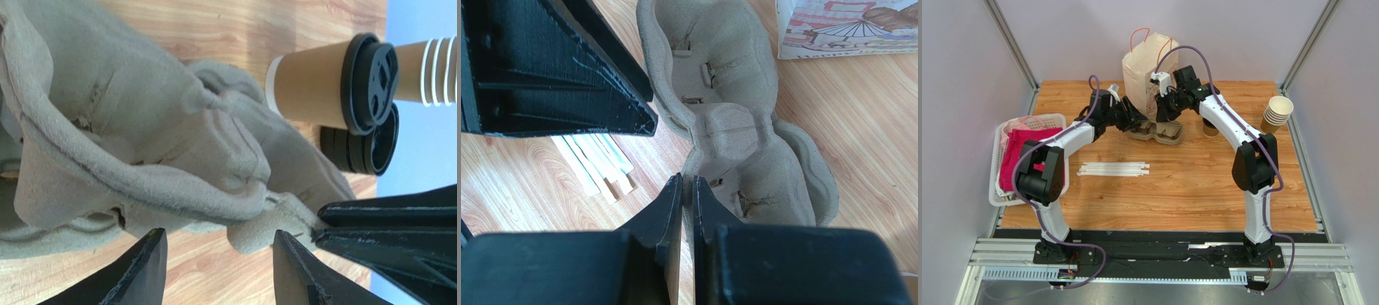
Does the takeout coffee at (323, 83) lie left or right of the jaws?
right
Approach-axis distance from fingertips to the takeout coffee at (323, 83), please.
21.5 cm
